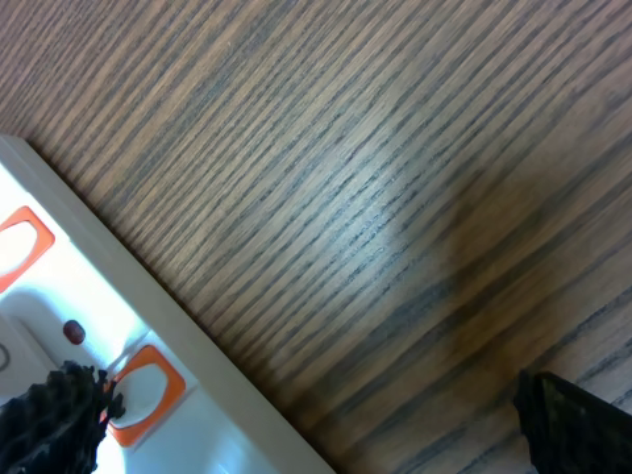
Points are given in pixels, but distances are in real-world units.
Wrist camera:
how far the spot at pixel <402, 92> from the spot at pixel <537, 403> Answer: ~7.9 cm
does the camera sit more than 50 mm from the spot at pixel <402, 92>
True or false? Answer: True
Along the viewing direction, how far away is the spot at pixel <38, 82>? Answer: ~14.2 cm
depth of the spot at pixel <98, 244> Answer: ~12.4 cm
